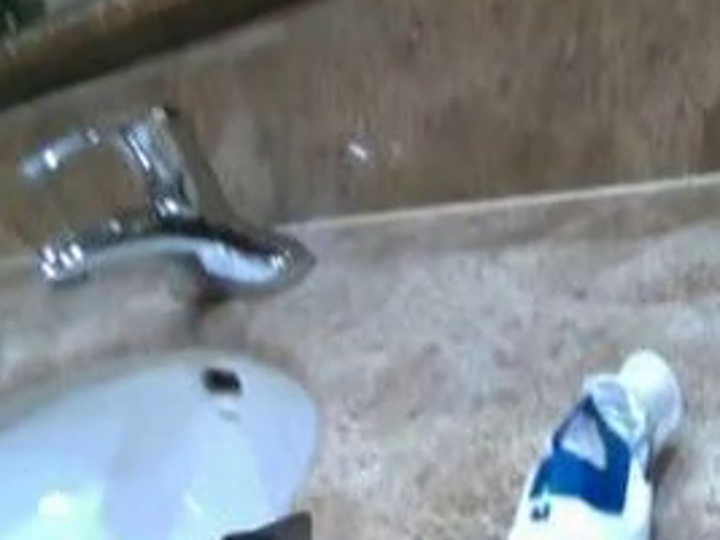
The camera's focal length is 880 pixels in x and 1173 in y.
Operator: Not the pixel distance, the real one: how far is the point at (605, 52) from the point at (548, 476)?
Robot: 0.265 m
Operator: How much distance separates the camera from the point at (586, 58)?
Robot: 0.503 m
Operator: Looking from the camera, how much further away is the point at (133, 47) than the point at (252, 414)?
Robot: 0.257 m
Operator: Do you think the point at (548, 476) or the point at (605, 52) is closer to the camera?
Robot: the point at (548, 476)
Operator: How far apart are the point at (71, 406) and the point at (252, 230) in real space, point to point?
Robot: 0.158 m
